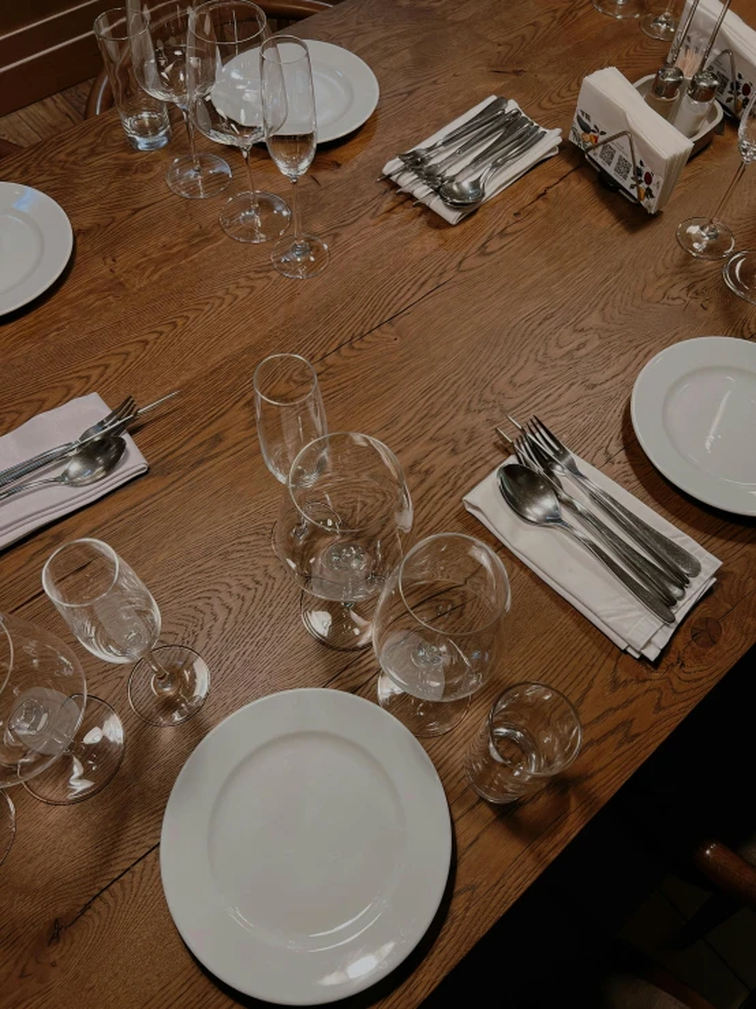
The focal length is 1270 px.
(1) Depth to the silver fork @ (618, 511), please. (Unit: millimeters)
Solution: 970
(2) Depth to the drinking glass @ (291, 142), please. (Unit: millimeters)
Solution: 1048
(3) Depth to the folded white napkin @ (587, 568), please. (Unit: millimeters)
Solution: 942
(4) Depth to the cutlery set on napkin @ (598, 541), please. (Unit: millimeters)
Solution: 953
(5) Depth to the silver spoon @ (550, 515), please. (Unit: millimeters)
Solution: 961
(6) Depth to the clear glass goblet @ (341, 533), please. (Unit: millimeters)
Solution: 856
